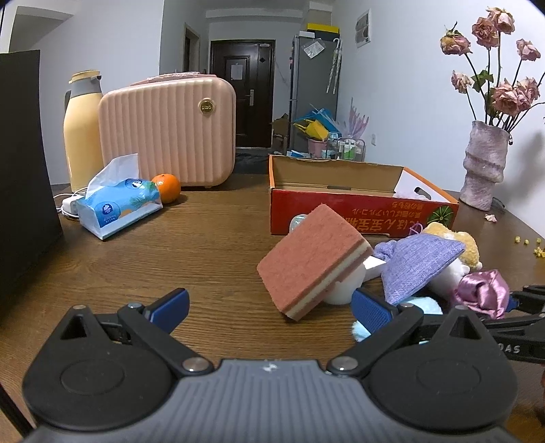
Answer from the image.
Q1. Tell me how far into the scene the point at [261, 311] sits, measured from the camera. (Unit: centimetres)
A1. It's 24.4 cm away.

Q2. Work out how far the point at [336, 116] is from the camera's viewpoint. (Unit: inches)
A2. Depth: 110.4 in.

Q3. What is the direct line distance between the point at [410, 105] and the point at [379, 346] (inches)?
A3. About 62.9 in.

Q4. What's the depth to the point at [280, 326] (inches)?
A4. Estimated at 8.9 in.

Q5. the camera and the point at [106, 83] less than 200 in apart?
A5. Yes.

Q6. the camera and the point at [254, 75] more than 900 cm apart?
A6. No.

